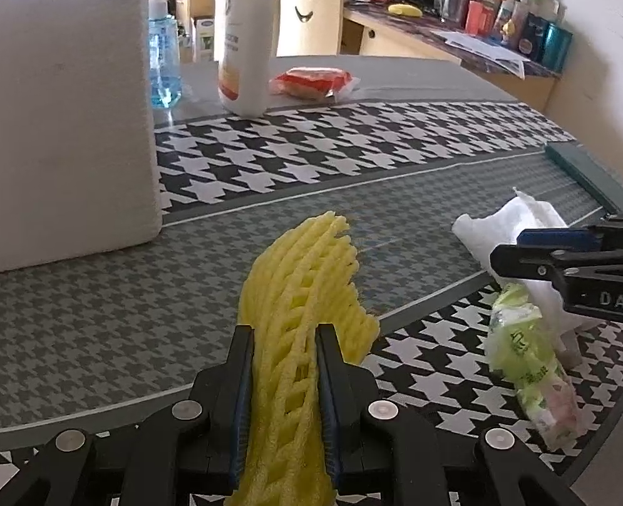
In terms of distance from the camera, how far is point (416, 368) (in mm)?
178

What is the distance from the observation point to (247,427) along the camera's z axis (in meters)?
0.085

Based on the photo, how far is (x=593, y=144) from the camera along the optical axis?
3.126 ft

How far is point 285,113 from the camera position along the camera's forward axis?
13.81 inches

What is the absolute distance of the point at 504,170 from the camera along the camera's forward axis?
34.1 cm

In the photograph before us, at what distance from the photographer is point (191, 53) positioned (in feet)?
7.254

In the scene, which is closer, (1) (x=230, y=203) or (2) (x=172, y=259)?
(2) (x=172, y=259)

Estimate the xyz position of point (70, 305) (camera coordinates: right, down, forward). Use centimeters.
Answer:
(-12.2, 2.8, 16.9)

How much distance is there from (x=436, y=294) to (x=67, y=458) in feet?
0.647

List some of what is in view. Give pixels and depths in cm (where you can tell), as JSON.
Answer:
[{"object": "green-printed wrapper", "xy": [531, 365], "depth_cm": 14.8}, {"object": "yellow foam net", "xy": [302, 302]}, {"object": "tall white pump bottle", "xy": [247, 20], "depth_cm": 27.0}]

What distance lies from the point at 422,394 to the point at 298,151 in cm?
20.9

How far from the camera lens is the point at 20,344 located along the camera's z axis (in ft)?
0.479

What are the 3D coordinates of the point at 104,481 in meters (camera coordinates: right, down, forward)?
(-0.041, 0.047, 0.060)

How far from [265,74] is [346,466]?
0.315m

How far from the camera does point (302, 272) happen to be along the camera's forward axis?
12.8 centimetres

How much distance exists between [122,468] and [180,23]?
9.631ft

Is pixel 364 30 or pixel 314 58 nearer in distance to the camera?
pixel 314 58

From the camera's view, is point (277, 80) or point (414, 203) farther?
point (277, 80)
